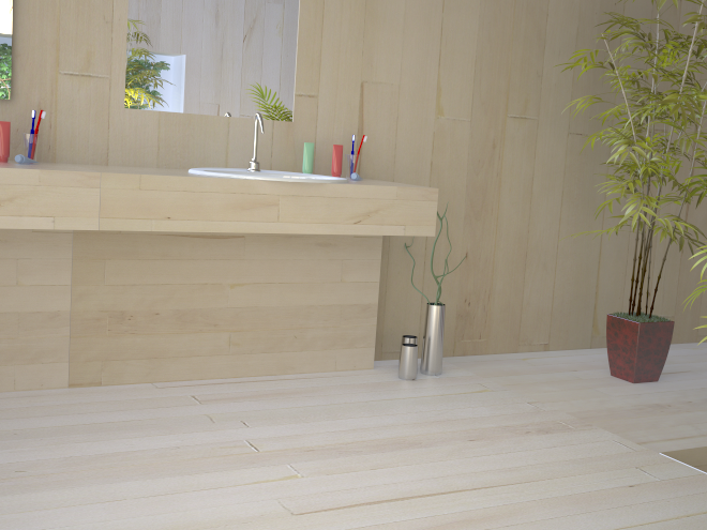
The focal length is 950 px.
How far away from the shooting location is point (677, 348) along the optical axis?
4.74 meters

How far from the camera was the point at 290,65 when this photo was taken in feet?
12.1

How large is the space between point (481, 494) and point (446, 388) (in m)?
1.12

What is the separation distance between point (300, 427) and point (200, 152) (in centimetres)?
115

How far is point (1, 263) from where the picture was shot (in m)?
3.20

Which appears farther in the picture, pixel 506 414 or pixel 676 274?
pixel 676 274

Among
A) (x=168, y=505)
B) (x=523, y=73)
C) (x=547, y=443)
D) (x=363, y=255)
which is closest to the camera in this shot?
(x=168, y=505)

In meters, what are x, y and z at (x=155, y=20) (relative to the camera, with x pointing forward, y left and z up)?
(3.45, 0.71, 0.88)

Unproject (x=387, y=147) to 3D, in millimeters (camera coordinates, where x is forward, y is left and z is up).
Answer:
(3936, -141, 489)

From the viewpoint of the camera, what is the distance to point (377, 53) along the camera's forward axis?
152 inches

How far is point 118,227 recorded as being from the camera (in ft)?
9.69

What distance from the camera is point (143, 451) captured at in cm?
275

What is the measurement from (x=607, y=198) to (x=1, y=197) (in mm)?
2830

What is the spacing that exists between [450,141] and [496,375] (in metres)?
1.02

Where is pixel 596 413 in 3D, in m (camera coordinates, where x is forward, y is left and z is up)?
(3.43, -0.89, -0.54)

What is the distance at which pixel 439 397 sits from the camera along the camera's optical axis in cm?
352

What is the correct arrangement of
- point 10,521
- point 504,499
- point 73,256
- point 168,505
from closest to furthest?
point 10,521
point 168,505
point 504,499
point 73,256

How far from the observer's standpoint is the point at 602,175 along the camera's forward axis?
13.4ft

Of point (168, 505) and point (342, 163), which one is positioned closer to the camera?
point (168, 505)

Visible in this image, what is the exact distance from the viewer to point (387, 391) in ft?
11.7

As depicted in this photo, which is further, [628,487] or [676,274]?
[676,274]

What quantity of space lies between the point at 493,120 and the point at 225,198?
5.04 ft

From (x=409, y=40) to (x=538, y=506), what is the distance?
2.14 meters
